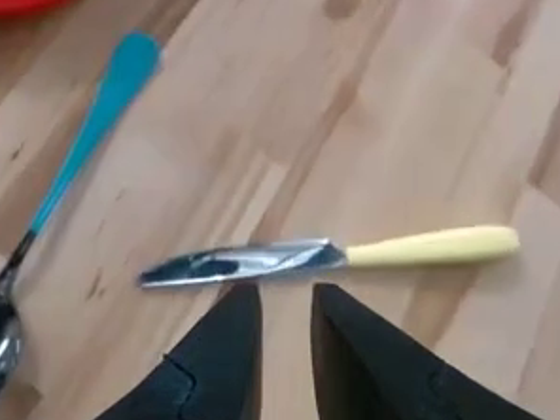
camera-to-knife located at <326, 258> distance: 0.31 metres.
measured distance the point at <430, 31> to the knife located at <326, 258>: 0.16 metres.
nearer item, the point at <528, 57> vs the point at <142, 12>: The point at <142, 12>.
the point at <339, 216> distance from viewpoint: 0.33 metres.
the point at <430, 31> camera distance: 0.38 metres.
